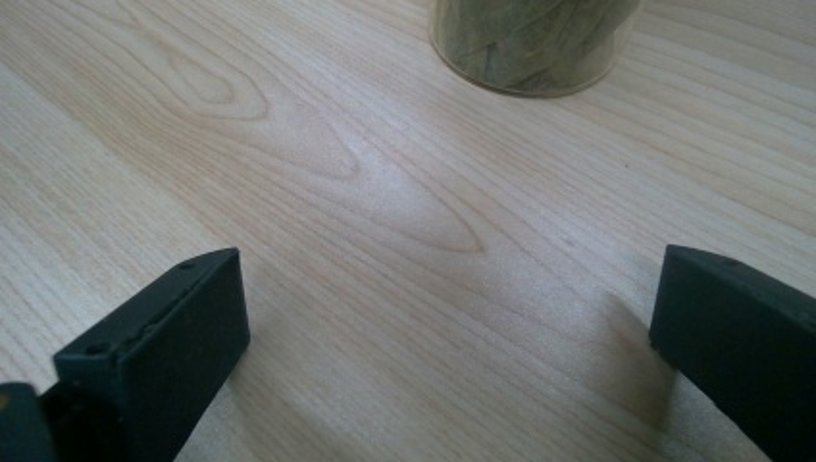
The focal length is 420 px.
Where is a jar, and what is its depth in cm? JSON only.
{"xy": [532, 47], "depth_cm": 11.5}
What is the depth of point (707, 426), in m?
0.087
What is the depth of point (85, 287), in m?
0.101
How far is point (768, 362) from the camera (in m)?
0.060
